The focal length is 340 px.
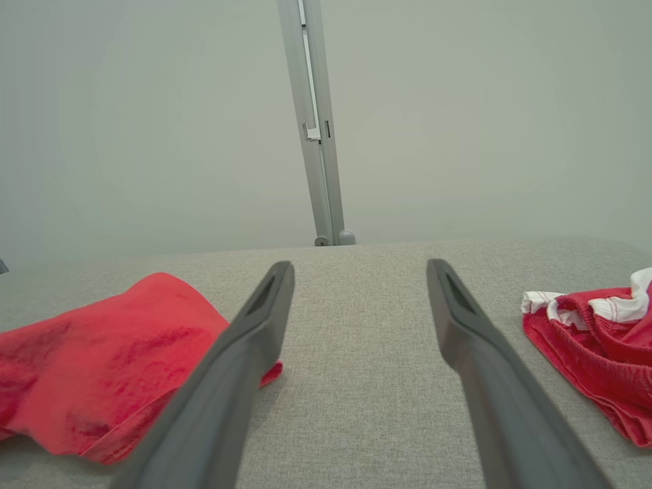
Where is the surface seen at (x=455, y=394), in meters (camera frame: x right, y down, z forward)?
(0.099, 0.116, 0.252)

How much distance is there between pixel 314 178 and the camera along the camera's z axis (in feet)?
2.486

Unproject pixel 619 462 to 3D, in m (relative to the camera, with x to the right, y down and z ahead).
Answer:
(0.186, 0.139, 0.193)

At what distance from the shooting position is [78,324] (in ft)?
0.807

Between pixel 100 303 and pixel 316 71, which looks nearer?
pixel 100 303

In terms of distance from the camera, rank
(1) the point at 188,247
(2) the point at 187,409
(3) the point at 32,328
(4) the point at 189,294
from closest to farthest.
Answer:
(2) the point at 187,409
(3) the point at 32,328
(4) the point at 189,294
(1) the point at 188,247

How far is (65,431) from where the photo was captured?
0.223 m

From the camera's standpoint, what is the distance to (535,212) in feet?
2.352

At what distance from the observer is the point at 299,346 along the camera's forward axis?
31.8cm

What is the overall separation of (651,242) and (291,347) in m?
0.869

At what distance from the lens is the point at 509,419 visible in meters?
0.059

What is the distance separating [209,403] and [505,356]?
61mm

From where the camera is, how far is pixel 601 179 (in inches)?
25.94

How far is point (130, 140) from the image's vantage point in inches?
30.68

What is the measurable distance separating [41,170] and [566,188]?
123.4 centimetres

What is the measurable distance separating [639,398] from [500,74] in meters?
0.600

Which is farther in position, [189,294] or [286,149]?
[286,149]

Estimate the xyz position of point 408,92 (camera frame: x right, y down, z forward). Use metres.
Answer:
(0.162, -0.299, 0.650)

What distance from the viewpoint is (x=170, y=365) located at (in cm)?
23.7

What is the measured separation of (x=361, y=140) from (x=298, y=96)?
0.157 meters

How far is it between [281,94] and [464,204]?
17.97 inches

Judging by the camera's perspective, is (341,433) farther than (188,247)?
No

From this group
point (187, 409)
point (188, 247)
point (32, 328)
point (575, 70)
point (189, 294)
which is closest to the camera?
point (187, 409)
